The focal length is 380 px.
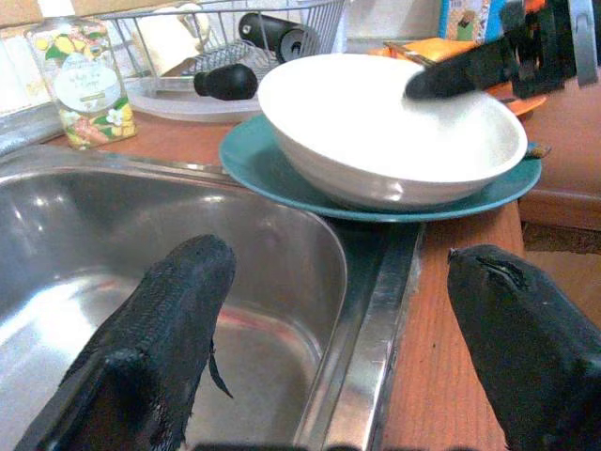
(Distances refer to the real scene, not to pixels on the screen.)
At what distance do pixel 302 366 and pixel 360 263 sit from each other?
0.476ft

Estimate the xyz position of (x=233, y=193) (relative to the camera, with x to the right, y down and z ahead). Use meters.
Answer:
(-0.061, -0.029, 0.328)

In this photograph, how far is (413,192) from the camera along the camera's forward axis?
7.78 inches

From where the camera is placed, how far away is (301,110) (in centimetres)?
29.3

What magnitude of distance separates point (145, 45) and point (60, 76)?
0.566 feet

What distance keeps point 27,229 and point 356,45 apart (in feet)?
2.221

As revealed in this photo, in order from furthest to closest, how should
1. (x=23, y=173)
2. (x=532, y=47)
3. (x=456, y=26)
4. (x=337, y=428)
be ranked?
(x=456, y=26)
(x=23, y=173)
(x=532, y=47)
(x=337, y=428)

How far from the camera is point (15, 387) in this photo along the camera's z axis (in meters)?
0.347

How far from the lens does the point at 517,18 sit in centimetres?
22.9

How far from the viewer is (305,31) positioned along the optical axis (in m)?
0.582

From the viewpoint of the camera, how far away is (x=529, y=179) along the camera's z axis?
0.243m

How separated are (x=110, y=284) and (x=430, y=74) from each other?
39.2 centimetres

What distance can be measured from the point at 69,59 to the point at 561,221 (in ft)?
1.614

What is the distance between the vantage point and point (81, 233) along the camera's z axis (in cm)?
40.6

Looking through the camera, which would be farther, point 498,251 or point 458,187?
point 458,187

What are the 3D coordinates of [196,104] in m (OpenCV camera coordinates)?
(-0.135, -0.153, 0.476)

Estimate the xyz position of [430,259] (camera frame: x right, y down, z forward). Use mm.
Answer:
(78, 21, 236)

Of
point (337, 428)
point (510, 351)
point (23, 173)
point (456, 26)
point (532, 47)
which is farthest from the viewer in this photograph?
point (456, 26)

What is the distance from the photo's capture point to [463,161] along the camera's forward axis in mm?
268

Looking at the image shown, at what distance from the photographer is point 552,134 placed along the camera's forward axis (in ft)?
1.310

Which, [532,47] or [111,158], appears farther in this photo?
[111,158]

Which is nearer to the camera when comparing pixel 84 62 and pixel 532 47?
pixel 532 47

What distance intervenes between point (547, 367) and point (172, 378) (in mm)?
63
